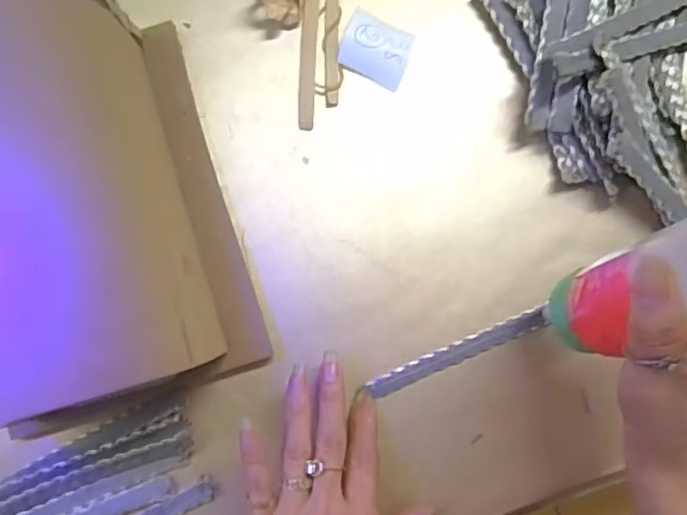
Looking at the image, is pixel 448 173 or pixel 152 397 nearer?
pixel 152 397

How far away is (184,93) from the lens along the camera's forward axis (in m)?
0.35

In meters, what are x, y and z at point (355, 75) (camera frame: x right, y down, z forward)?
(0.005, -0.108, 0.376)

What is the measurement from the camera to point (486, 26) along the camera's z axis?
1.283 feet

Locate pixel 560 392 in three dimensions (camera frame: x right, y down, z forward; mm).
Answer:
(126, 82, 364)

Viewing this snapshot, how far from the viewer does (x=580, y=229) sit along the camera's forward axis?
377 millimetres

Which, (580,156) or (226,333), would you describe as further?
(580,156)

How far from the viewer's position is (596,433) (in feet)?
1.19

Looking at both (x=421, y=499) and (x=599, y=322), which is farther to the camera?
(x=421, y=499)

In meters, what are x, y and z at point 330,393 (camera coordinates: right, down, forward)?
(-0.008, 0.075, 0.322)

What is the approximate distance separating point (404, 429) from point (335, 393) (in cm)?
5.5

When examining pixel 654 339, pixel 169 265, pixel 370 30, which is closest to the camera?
pixel 654 339

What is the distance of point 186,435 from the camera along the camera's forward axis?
324 millimetres

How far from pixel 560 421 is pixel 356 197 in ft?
0.59

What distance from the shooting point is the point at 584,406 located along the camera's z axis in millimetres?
363

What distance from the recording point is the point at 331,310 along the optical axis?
1.172ft

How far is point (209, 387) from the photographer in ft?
1.11

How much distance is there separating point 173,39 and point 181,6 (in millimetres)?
29

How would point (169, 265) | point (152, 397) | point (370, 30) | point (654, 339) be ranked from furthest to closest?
point (370, 30) → point (152, 397) → point (169, 265) → point (654, 339)

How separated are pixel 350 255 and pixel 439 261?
53 mm

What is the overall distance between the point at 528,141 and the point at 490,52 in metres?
0.06

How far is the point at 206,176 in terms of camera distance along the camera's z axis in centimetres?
35.1

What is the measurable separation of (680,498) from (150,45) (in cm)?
36.4
